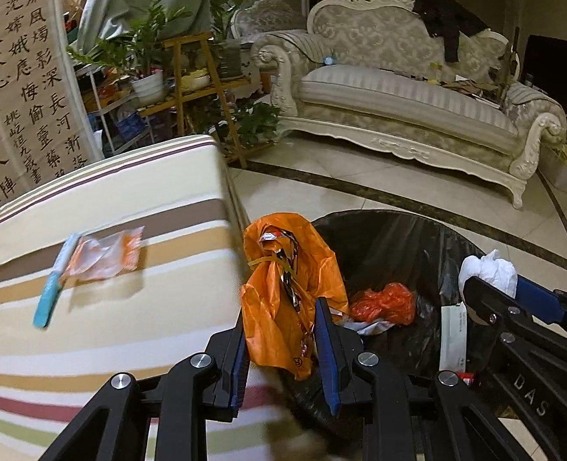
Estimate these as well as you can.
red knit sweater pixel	red knit sweater not found
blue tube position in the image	[54, 286]
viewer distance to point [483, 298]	110 millimeters
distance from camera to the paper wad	120 millimeters
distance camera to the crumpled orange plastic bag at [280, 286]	102 millimeters
